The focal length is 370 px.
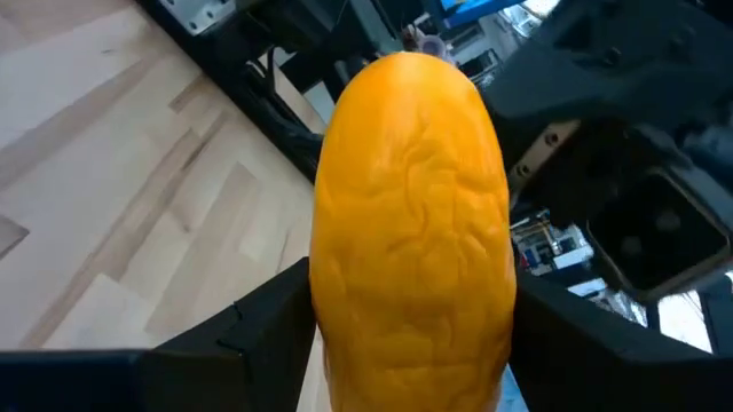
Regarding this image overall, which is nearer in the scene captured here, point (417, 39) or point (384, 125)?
point (384, 125)

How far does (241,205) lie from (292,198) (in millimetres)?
96

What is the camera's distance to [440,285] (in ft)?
0.243

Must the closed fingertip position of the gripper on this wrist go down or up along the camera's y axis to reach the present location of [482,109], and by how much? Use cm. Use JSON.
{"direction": "up", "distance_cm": 4.2}

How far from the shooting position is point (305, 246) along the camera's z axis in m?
0.455

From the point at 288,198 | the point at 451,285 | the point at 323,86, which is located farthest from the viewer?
the point at 323,86

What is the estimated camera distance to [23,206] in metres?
0.223

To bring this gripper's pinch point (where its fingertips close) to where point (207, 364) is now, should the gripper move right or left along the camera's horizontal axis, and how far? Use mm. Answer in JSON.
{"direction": "left", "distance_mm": 31}

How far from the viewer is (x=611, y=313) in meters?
0.072

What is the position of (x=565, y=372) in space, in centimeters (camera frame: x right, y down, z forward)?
(3.7, 3.1, 7.0)

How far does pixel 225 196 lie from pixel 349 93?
1.051 ft

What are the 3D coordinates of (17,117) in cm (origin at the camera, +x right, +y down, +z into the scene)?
(-23.2, -6.1, 24.2)

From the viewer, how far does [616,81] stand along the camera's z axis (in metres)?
0.107

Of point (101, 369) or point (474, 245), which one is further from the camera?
point (474, 245)

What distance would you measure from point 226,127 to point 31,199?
8.63 inches

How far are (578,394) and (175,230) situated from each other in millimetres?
313

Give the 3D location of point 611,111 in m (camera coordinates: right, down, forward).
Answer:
(0.072, -0.029, 0.110)

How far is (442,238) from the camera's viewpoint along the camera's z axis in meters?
0.074

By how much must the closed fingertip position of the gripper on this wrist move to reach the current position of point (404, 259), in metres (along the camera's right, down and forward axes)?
(-0.003, -0.009, -0.035)

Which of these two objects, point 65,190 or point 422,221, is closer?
point 422,221

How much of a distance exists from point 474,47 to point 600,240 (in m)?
5.327

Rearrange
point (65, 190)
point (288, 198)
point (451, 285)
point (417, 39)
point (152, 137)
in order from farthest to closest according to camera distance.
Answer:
point (417, 39) → point (288, 198) → point (152, 137) → point (65, 190) → point (451, 285)

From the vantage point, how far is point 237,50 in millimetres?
430

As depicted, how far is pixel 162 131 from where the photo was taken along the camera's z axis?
0.341 metres

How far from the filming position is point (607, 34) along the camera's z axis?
11.9 centimetres

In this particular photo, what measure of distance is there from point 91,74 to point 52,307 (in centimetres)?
19.6

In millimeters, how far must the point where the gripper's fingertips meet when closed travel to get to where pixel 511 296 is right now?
36
